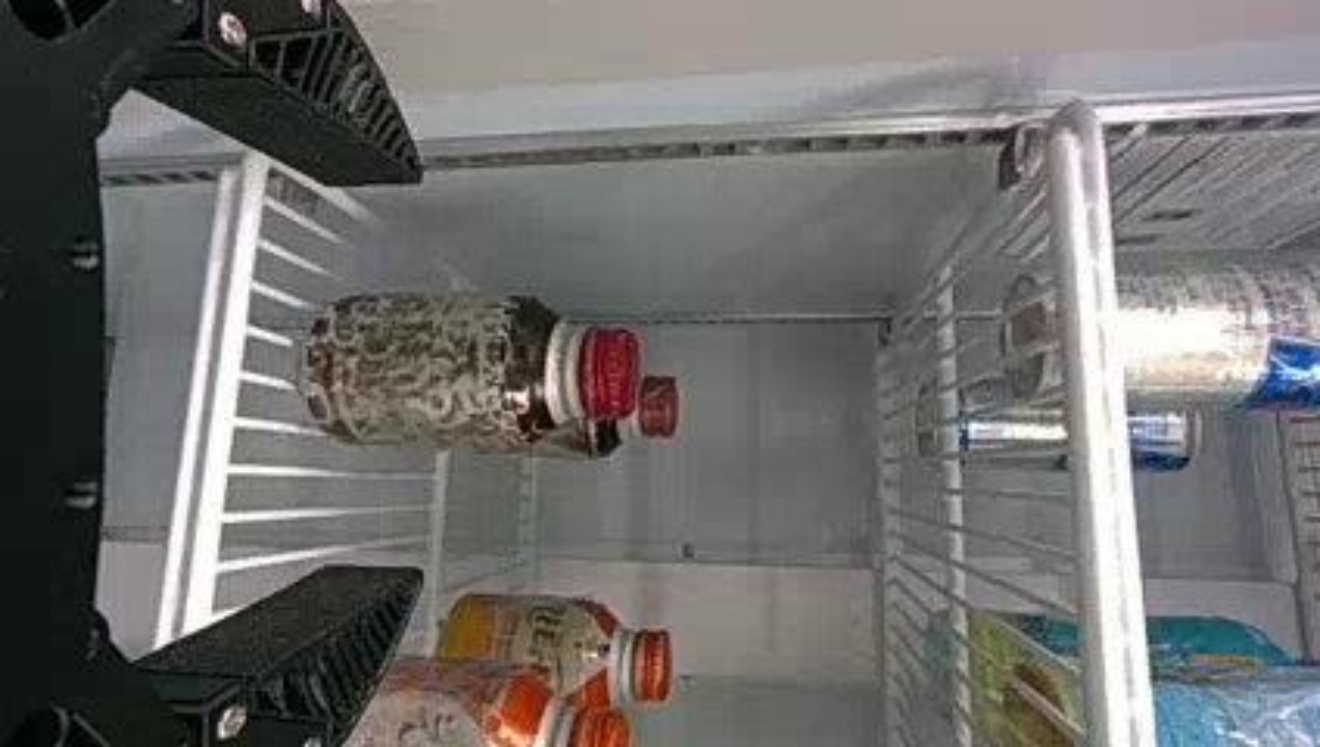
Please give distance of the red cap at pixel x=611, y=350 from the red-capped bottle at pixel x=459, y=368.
5.9 centimeters
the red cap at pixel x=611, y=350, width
2.2 centimeters
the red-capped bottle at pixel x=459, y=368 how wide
6.1 centimeters
